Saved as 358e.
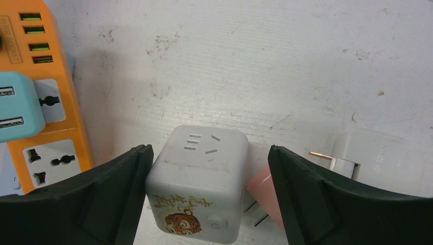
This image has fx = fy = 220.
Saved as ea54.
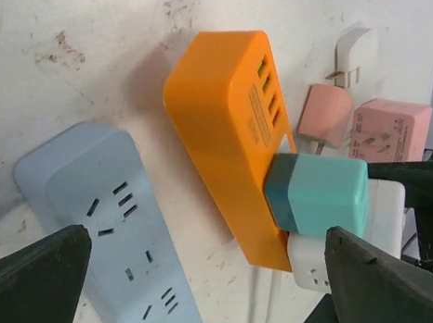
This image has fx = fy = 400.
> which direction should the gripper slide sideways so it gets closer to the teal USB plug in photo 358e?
left
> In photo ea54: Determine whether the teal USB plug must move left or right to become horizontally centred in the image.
left
